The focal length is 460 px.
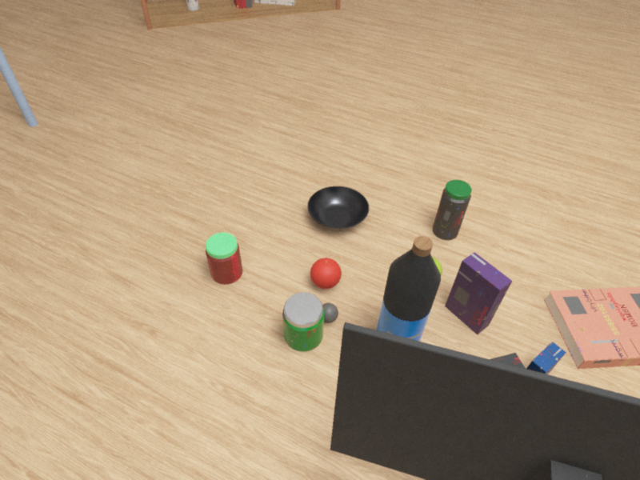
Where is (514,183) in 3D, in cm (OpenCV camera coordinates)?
(55.4, -16.1, 131.1)

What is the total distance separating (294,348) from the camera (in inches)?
36.38

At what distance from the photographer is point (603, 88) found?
169.7 cm

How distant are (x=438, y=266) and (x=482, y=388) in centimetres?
57.1

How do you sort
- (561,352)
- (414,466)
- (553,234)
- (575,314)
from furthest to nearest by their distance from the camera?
(553,234)
(575,314)
(561,352)
(414,466)

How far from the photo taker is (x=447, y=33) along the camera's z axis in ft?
6.561

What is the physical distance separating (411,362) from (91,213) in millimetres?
1015

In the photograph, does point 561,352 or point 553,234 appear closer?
point 561,352

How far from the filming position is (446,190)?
1.062 metres

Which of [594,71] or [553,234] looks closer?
[553,234]

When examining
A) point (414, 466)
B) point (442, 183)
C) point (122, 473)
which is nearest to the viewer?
point (414, 466)

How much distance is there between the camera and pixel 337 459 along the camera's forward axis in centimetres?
79.3

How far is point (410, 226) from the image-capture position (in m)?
1.184

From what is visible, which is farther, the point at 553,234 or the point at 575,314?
the point at 553,234

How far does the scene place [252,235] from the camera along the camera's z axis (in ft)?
3.776

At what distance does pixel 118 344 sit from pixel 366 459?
548 mm

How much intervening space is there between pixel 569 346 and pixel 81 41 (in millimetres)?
2031

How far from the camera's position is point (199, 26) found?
1.997 metres

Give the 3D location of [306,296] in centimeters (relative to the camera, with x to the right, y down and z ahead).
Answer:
(-2.7, 11.1, 90.2)

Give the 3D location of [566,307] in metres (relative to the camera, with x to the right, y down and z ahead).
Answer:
(0.525, 0.144, 0.980)

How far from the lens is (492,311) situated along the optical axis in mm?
921

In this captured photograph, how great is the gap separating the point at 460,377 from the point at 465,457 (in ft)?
0.659

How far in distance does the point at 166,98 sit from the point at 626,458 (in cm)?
156.4
